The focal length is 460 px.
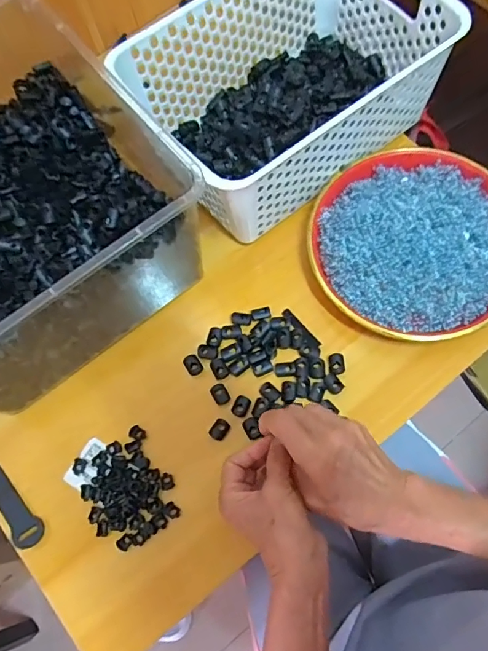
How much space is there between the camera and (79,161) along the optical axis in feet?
1.714

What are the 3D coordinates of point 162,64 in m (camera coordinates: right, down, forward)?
(-0.081, -0.264, 0.527)

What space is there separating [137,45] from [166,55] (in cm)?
3.4

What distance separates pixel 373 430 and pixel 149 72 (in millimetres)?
430

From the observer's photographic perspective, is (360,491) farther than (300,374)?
No

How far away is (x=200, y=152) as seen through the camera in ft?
1.819

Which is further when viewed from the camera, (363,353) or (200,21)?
(200,21)

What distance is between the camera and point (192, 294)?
0.542m

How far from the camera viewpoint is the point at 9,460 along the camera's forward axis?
46.4 cm

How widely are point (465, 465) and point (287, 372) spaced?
626 mm

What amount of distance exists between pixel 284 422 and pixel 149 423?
0.176m

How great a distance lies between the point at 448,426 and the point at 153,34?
0.807m

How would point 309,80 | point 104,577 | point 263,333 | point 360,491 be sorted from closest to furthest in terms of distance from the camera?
1. point 360,491
2. point 104,577
3. point 263,333
4. point 309,80

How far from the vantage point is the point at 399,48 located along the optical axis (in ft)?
1.828

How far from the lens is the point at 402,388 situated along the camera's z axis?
1.435ft

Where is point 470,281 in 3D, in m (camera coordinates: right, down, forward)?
(0.229, -0.042, 0.459)

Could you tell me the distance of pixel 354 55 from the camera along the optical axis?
605 millimetres

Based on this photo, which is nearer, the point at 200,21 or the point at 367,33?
the point at 200,21

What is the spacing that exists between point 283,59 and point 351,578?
60.9cm

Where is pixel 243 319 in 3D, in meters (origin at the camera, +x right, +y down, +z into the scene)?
(0.000, -0.003, 0.486)

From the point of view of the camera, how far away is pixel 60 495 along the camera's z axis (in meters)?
0.437

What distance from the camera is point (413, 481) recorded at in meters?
0.328

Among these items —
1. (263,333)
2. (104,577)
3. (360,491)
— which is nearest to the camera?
(360,491)
